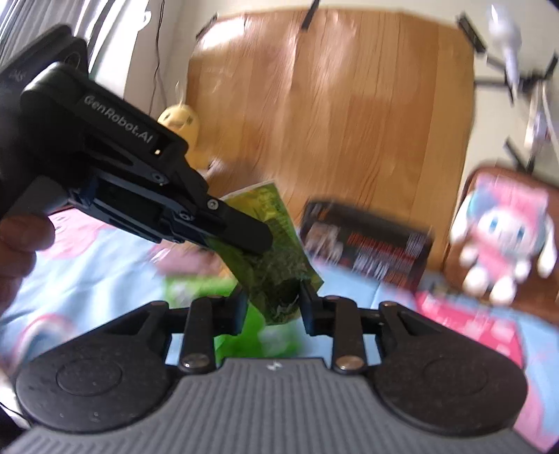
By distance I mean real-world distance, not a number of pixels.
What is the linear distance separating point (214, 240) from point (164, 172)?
0.057m

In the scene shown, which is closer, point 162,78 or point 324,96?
point 324,96

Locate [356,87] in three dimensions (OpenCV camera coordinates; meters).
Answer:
(0.173, -0.284, 0.468)

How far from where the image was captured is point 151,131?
0.294 feet

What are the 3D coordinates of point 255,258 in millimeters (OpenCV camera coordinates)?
(-11, 20, 151)

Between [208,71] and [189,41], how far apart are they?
6.90 inches

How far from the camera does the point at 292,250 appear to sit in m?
0.158

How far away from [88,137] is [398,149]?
1.665 ft

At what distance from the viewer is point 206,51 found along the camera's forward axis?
624 mm

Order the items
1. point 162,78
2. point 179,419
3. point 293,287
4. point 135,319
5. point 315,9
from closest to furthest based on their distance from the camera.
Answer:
point 179,419 < point 135,319 < point 293,287 < point 315,9 < point 162,78

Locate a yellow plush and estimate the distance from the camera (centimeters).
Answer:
[181,122], 52.9 centimeters

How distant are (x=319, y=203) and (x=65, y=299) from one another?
344 millimetres

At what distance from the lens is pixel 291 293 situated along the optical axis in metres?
0.143

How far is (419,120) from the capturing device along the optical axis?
420 mm

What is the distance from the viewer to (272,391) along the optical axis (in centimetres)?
4.7

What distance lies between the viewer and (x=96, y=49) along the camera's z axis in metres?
0.682

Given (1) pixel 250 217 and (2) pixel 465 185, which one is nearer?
(1) pixel 250 217

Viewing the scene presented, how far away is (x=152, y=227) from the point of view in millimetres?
148
